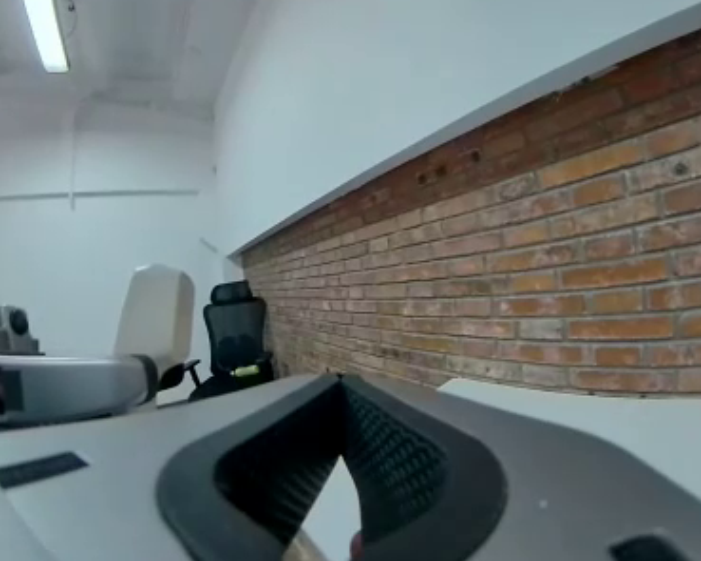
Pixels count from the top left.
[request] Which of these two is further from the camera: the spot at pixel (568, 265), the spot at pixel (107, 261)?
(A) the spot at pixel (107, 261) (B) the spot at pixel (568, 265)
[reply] (A) the spot at pixel (107, 261)
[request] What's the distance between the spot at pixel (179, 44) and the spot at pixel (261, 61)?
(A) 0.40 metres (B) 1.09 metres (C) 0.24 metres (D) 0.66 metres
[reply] (B) 1.09 metres
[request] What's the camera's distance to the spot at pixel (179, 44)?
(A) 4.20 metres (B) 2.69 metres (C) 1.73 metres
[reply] (C) 1.73 metres
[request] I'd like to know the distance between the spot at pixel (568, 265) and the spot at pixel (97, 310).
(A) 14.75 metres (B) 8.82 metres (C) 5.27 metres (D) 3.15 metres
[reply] (D) 3.15 metres
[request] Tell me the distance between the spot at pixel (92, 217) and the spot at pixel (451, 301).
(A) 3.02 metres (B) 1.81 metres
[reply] (A) 3.02 metres
